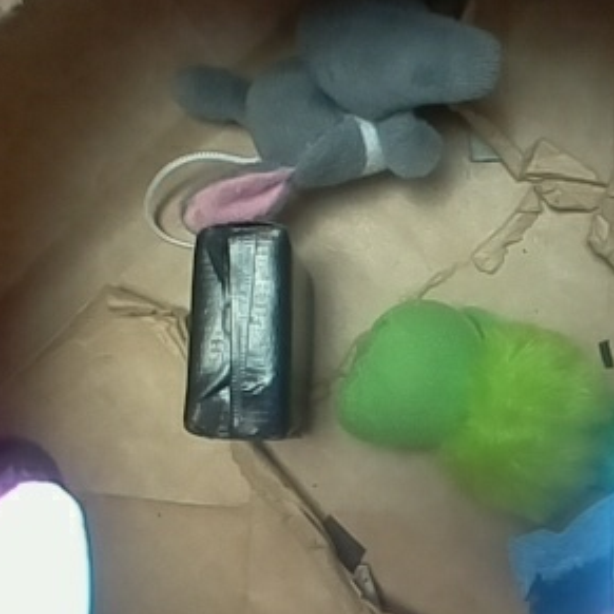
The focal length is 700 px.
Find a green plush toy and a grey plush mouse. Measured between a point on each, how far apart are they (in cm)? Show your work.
Green plush toy: at (522, 418), depth ≈ 15.2 cm
Grey plush mouse: at (330, 119), depth ≈ 16.8 cm
Difference across the image ≈ 8.0 cm
Depth difference = 16.8 - 15.2 = 1.6 cm
Straight-line distance = sqrt(difference across the image^2 + depth difference^2) = sqrt(8.0^2 + 1.6^2) = 8.2 cm
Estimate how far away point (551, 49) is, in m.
0.188
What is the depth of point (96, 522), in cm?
19.3
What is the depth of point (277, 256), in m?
0.158
